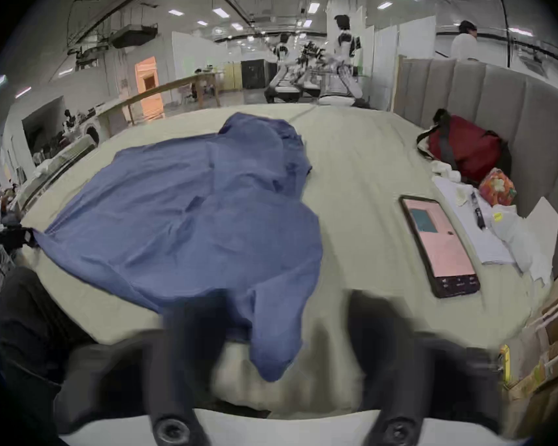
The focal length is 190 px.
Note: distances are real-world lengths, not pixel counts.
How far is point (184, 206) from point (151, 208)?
65mm

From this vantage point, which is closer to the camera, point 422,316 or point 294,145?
point 422,316

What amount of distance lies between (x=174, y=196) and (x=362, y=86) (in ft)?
15.064

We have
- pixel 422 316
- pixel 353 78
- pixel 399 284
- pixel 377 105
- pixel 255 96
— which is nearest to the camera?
pixel 422 316

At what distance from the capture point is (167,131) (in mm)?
640

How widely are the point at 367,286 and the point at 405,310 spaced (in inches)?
1.77

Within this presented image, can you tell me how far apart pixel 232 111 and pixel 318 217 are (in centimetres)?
81.9

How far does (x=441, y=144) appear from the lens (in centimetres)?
33.5

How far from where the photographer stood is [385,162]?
331mm

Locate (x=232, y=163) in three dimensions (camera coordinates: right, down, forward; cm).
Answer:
(-8.3, -10.3, 30.9)

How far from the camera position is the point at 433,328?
0.110 metres

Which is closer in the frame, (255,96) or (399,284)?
(399,284)

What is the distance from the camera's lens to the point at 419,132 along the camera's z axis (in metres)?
0.532

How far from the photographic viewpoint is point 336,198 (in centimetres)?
25.2

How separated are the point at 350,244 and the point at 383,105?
3.689 meters

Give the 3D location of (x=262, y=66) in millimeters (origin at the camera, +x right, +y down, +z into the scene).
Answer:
(-760, -6437, 5798)

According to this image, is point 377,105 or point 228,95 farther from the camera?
point 228,95

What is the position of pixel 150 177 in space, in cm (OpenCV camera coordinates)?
(-26.9, -9.1, 32.0)

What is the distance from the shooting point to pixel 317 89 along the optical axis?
378.2 cm

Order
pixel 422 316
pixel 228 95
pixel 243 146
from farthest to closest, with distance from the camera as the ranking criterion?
pixel 228 95 > pixel 243 146 > pixel 422 316

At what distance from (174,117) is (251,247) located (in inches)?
47.25

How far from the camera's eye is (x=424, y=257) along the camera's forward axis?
0.545 feet

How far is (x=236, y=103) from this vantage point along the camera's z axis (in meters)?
4.181
